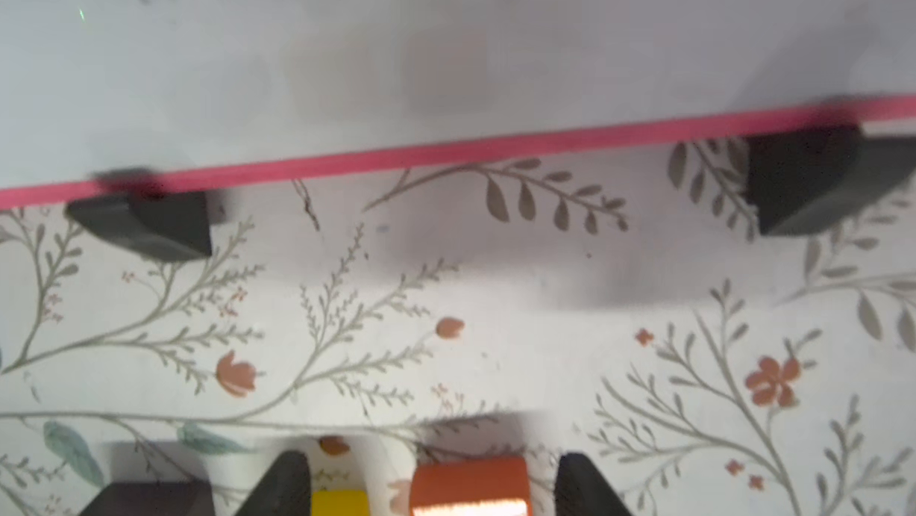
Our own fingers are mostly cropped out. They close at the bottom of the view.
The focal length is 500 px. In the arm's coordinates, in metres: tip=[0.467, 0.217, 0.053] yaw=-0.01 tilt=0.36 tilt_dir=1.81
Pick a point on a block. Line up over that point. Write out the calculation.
Block: at (471, 505)
Where the gripper would land: (448, 396)
Gap right in the picture ≈ 0.006 m
Gap up in the picture ≈ -0.019 m
Picture right, in the arm's axes = (cos(yaw), sin(yaw)) = (cos(-0.01), sin(-0.01)) = (1.000, -0.010)
Picture up, in the arm's axes = (-sin(yaw), cos(yaw)) = (0.010, 1.000)
Move = gap right * picture right + gap up * picture up = 0.006 * (1.000, -0.010) + (-0.019) * (0.010, 1.000) = (0.006, -0.019) m
Target = tip + move = (0.467, 0.217) + (0.006, -0.019) = (0.473, 0.198) m
Length of the move = sqrt(0.006^2 + (-0.019)^2) = 0.01992 m
Lined up already (within 0.02 m)? 0.01992 < 0.02, so yes
